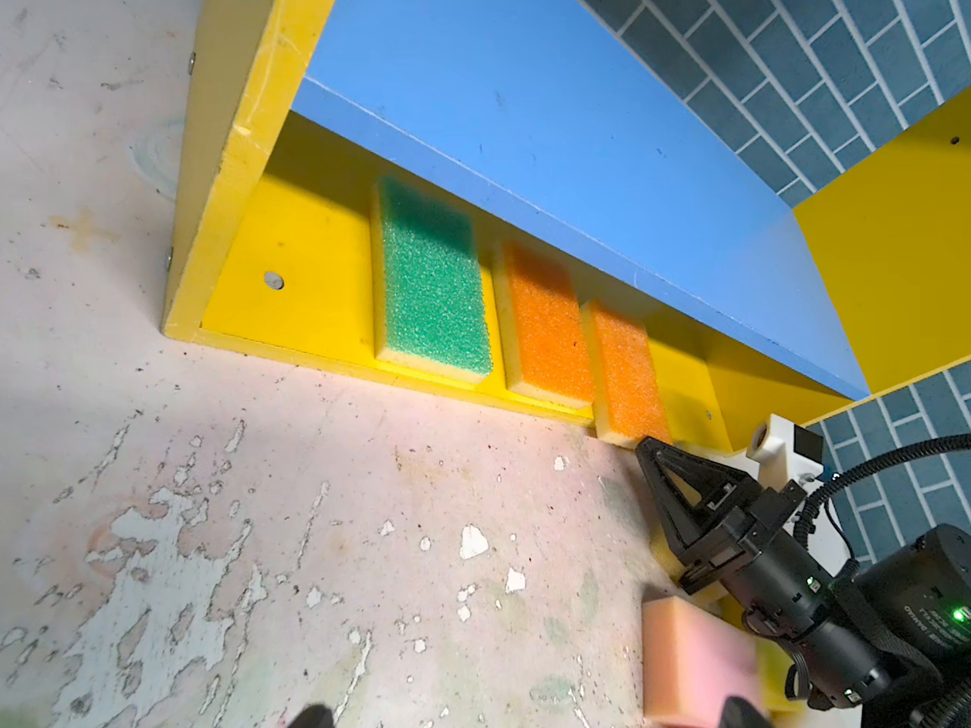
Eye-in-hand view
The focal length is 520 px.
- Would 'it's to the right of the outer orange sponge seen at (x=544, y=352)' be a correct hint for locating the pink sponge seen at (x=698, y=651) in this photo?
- yes
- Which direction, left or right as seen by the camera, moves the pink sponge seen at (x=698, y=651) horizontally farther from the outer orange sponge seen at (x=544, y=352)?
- right
